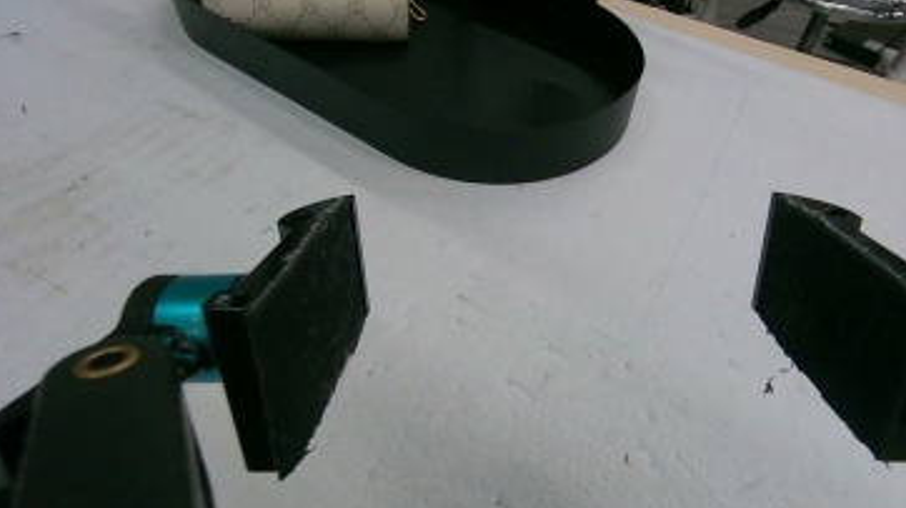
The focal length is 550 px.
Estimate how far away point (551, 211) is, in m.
0.237
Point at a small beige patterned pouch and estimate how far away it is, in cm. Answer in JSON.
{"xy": [306, 6], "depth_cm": 29.3}
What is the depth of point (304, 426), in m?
0.085
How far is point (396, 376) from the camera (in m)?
0.179
